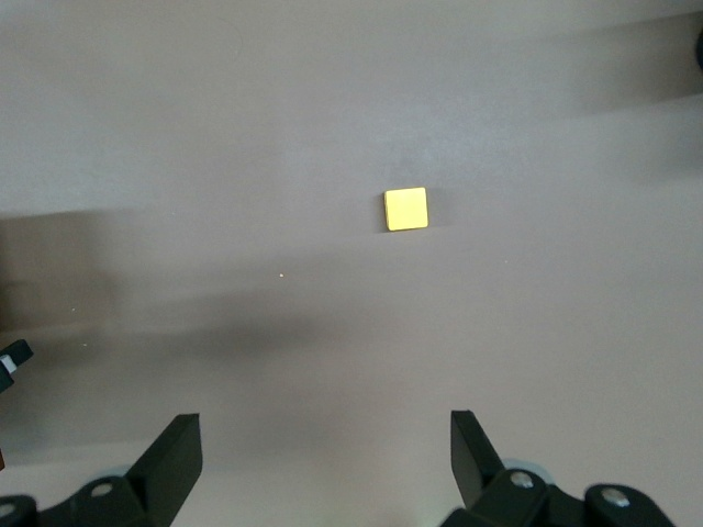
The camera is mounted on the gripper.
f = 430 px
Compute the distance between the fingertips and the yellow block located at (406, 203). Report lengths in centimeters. about 39.6 cm
